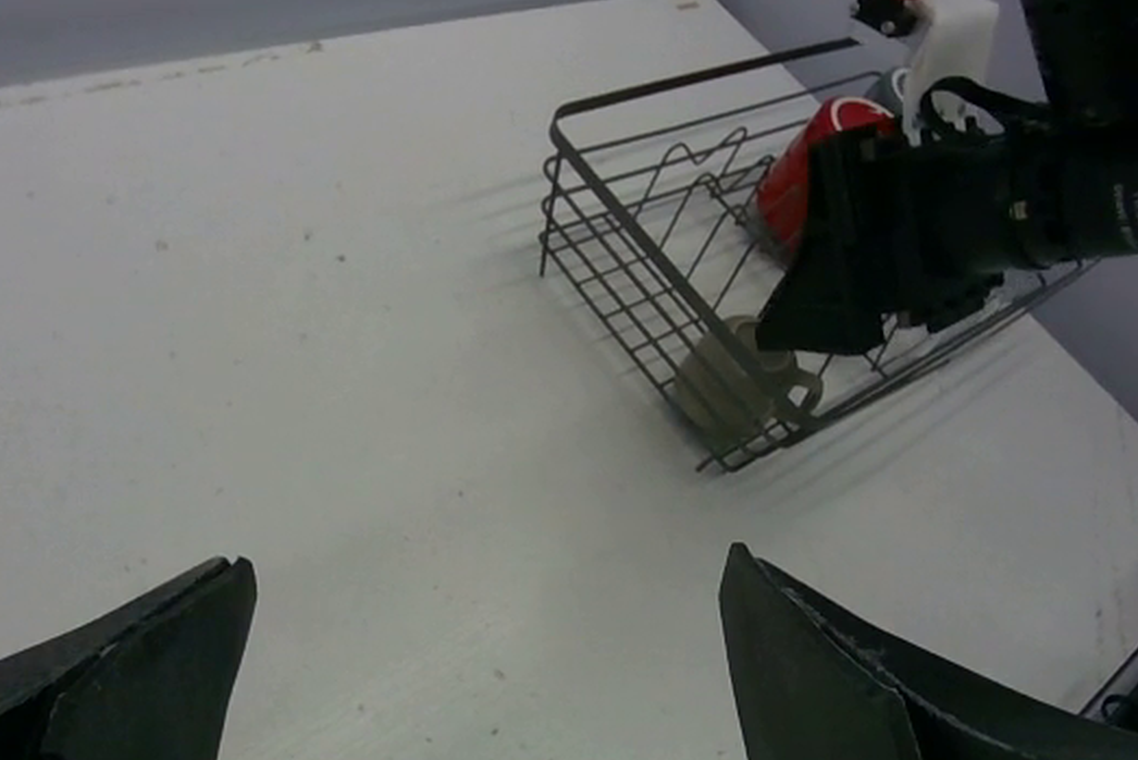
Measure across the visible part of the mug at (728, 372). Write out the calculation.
Physical size ≈ 6.4 cm
Endpoints: (697, 342), (773, 417)
Size in the image = √((773 - 697)² + (417 - 342)²) = 107 px
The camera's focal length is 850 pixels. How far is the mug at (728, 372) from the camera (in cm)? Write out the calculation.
Distance = focal length × physical size / size in the image = 850 × 6.4 / 107 = 50.8 cm
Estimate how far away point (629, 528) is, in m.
0.50
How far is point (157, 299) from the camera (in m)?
0.49
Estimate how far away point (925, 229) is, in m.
0.37
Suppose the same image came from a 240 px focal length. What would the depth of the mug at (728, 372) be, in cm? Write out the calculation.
Distance = focal length × physical size / size in the image = 240 × 6.4 / 107 = 14.4 cm
